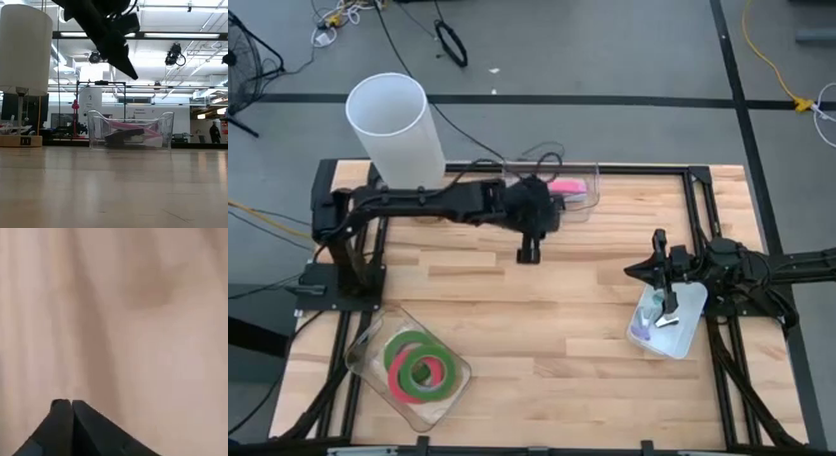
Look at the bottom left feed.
Not the pixel distance, the real one: how far is point (4,317) from point (212,391) in cm? -> 21.6 centimeters
Along the viewing direction, how far away is point (104,243) in cm? -> 34.2 centimeters
At what distance from the camera does point (212,391) appear in cm? -> 27.7 centimeters
